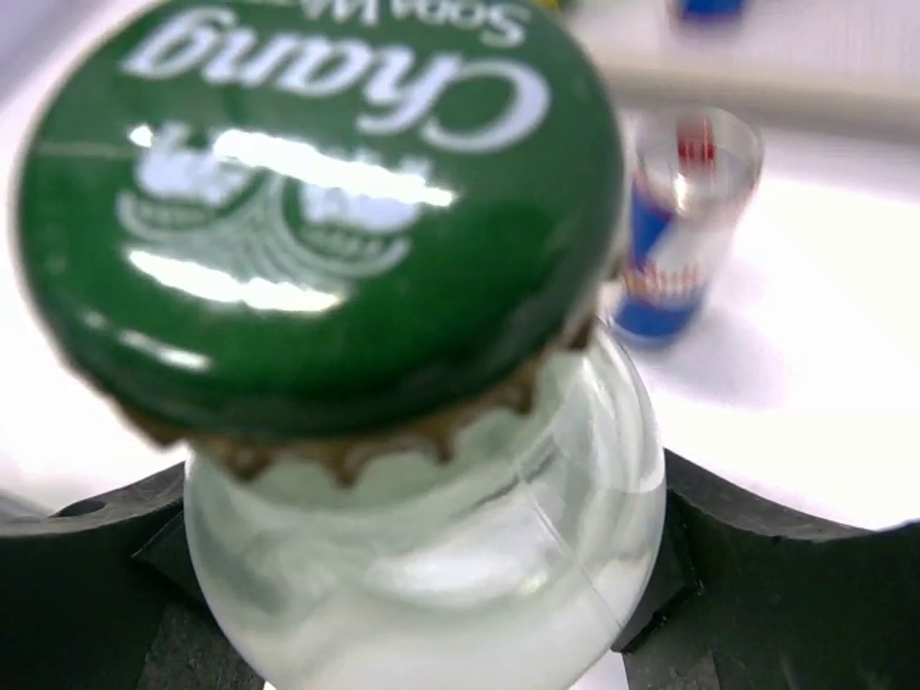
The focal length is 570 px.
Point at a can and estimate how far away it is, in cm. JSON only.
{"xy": [697, 154], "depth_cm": 24.0}
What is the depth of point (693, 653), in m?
0.07
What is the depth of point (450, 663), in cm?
5.7
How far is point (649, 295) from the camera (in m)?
0.28
